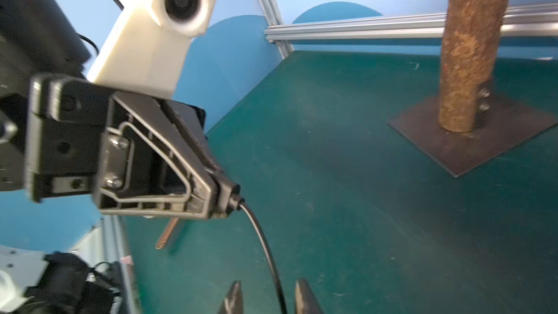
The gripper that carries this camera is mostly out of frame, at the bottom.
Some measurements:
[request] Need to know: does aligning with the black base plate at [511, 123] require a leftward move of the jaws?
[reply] nope
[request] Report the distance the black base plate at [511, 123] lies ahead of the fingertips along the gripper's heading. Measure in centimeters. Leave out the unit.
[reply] 25.5
